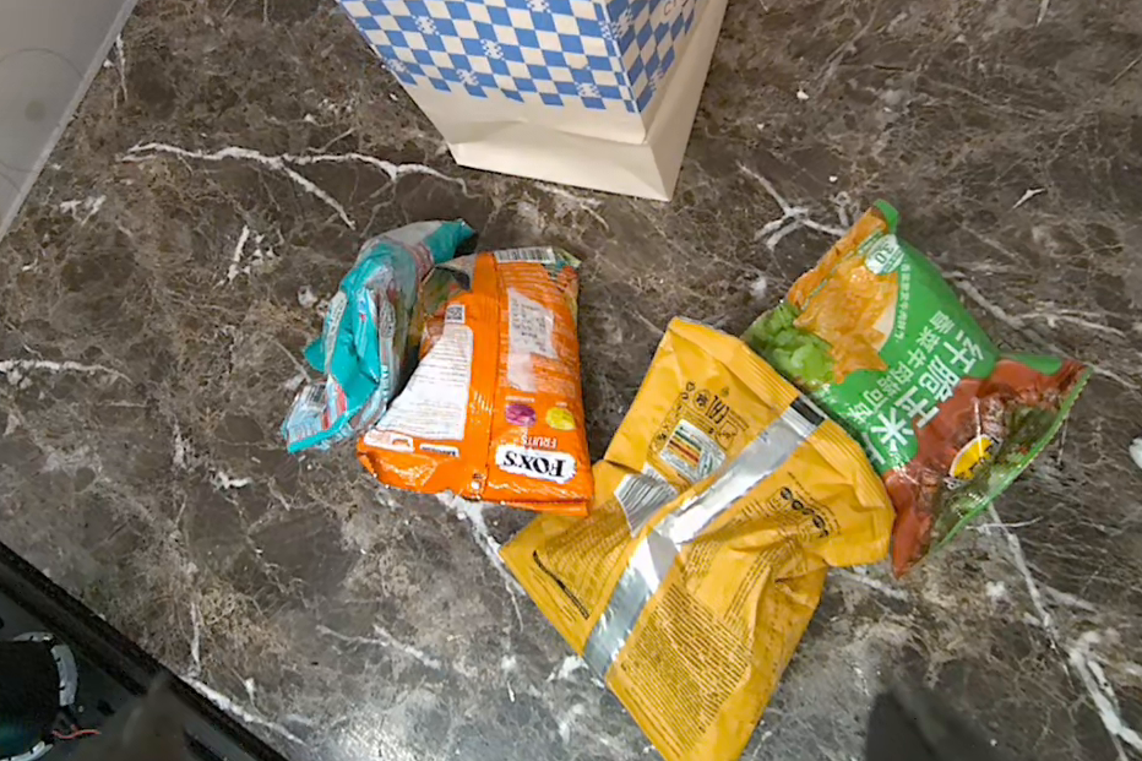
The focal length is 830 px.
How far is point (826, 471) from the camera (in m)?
0.393
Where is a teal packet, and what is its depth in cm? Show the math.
Position in the image: (365, 321)
Edge pixels: (311, 448), (424, 222)
Span in pixels = sqrt((424 - 311)^2 + (448 - 222)^2) = 253 px
Real span: about 14.0 cm
Distance = focal length * real span / span in pixels = 830 * 14.0 / 253 = 45.9 cm
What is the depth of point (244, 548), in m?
0.527
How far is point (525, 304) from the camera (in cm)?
47.0
